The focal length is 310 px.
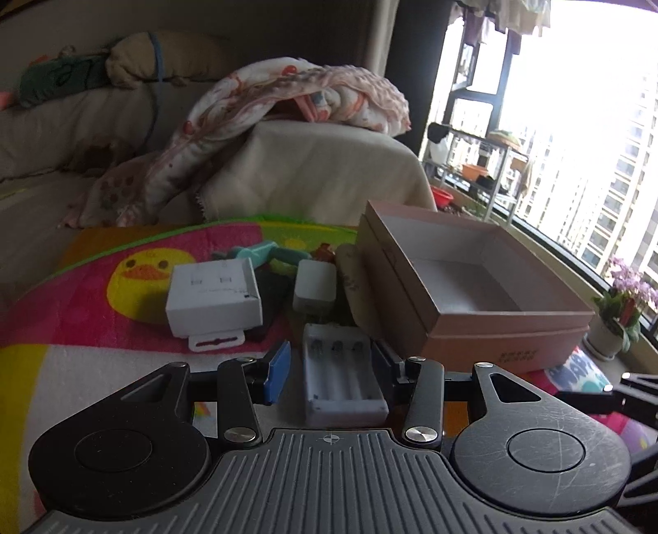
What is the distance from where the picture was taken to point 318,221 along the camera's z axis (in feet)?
1.451

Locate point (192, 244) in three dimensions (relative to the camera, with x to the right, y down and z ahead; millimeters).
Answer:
(-151, -30, 313)

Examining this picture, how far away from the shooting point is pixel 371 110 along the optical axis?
0.454m

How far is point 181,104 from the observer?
0.765 metres

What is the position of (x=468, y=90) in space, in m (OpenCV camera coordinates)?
(1.309, -1.728, 2.349)

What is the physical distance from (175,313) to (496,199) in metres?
2.411

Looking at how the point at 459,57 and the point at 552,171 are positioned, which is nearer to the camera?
the point at 552,171

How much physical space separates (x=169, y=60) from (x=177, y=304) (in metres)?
0.909

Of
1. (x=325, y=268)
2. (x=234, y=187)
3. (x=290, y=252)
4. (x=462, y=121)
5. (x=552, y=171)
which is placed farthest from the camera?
(x=462, y=121)

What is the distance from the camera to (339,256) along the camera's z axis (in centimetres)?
30.6

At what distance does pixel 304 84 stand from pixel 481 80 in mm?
2706

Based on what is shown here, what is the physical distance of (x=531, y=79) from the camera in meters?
1.727

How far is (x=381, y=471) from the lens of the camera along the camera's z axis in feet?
0.162

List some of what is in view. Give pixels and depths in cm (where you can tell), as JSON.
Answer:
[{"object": "blanket", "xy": [250, 101], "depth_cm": 36.3}, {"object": "white carton", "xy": [214, 300], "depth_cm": 20.0}, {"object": "white battery charger", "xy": [341, 370], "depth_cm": 19.3}, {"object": "teal toy", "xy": [255, 255]}, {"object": "open pink box", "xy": [506, 341], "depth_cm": 19.6}, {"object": "small white cube", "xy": [315, 288], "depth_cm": 25.1}]

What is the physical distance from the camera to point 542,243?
72.79 inches

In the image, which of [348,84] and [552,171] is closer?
[348,84]

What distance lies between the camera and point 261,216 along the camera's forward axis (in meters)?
0.415

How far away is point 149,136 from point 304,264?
33.37 inches
